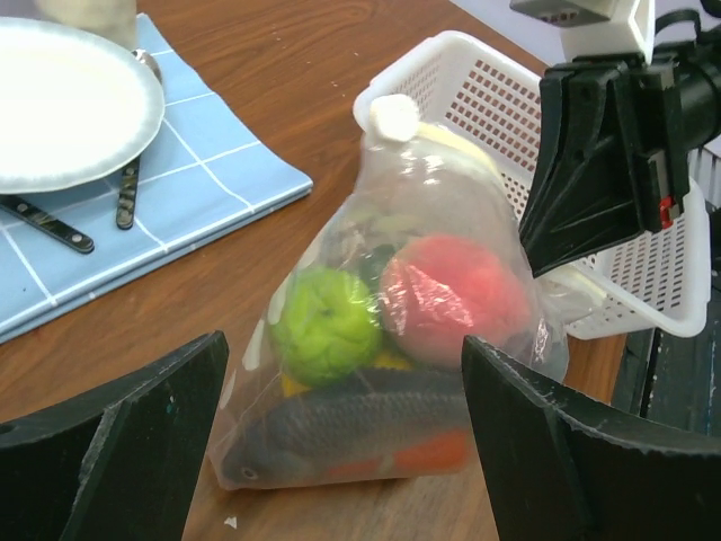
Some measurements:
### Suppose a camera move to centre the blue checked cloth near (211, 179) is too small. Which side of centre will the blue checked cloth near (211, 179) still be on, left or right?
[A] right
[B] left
[B] left

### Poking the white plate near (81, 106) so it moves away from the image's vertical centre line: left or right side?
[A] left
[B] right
[B] right

